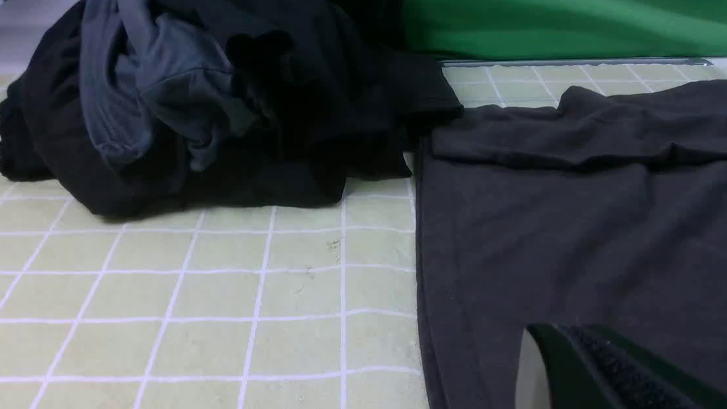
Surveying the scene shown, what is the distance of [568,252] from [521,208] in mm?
56

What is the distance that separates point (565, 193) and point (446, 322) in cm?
15.2

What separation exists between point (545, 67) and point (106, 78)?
1.416ft

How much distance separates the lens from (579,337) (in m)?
0.108

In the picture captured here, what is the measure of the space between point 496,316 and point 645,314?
0.079 m

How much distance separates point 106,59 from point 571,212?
32.0 centimetres

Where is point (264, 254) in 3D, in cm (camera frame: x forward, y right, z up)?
(36.5, -6.2, -3.1)

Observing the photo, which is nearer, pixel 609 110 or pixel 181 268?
pixel 181 268

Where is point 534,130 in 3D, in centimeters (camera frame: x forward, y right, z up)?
(47.8, 13.7, 5.9)

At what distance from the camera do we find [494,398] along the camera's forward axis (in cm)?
27.6

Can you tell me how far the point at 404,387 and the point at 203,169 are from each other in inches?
7.72

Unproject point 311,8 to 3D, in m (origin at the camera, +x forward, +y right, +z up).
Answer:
(0.392, -0.035, 0.129)

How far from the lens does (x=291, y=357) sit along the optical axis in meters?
0.298

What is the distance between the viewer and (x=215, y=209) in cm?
40.4

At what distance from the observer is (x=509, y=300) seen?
33.2 centimetres

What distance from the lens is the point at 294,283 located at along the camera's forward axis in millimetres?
344

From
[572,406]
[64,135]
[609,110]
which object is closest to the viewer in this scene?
[572,406]

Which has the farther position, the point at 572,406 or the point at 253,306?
the point at 253,306

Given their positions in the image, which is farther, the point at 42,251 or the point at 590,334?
the point at 42,251

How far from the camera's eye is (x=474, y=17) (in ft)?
2.052

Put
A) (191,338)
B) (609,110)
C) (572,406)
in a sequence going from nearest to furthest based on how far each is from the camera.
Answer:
(572,406), (191,338), (609,110)

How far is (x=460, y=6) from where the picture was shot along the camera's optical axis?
24.34 inches

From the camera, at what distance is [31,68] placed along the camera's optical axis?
418mm
